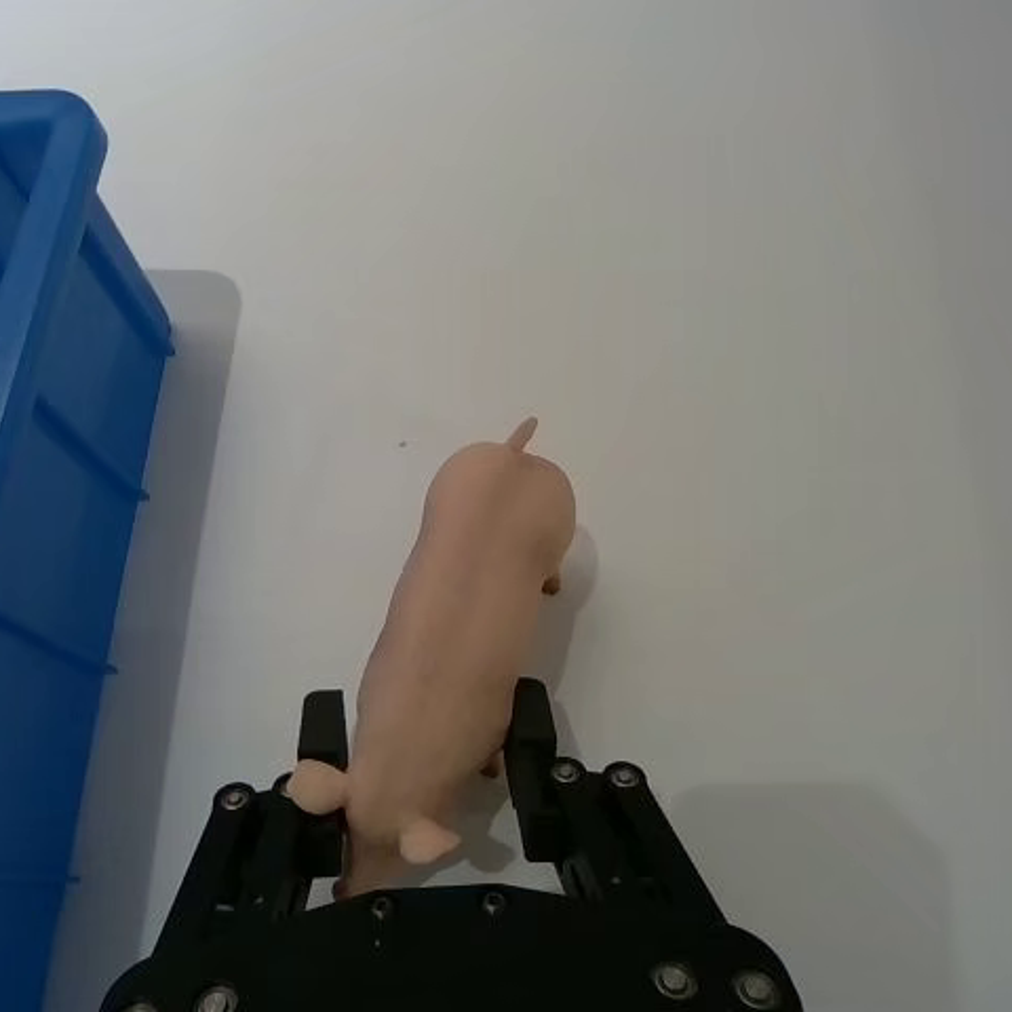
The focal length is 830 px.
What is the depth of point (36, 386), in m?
0.169
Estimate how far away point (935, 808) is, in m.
0.171
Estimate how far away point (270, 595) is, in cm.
21.1
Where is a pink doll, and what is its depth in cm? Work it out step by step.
Pixel: (466, 591)
Edge pixels: (341, 885), (545, 459)
Span in pixels = √((545 − 341)² + (885 − 459)²) = 472 px
Real span ≈ 9.1 cm
Distance from the camera = focal length × real span ÷ span in pixels = 830 × 9.1 ÷ 472 = 16.0 cm
